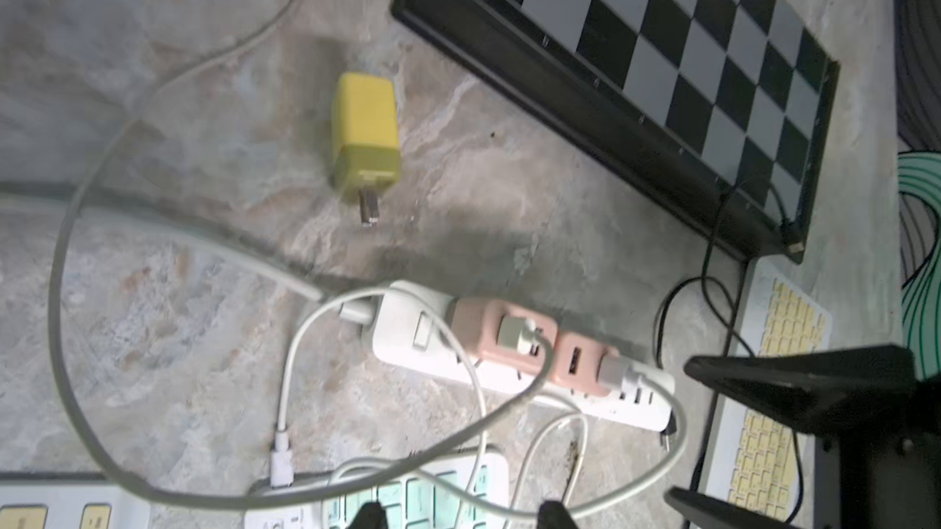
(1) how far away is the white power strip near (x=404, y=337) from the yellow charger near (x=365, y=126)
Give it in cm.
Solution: 10.0 cm
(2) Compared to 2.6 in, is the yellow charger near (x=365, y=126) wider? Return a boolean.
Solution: False
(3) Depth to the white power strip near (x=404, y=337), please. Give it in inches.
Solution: 8.5 in
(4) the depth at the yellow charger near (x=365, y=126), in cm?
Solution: 18.3 cm
